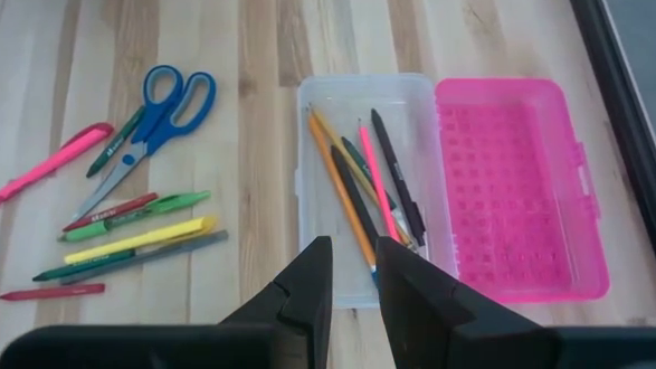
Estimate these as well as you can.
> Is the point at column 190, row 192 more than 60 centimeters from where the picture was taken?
no
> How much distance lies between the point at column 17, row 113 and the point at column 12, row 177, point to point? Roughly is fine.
7 centimeters
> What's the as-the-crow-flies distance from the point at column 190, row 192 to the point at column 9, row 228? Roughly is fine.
17 centimeters
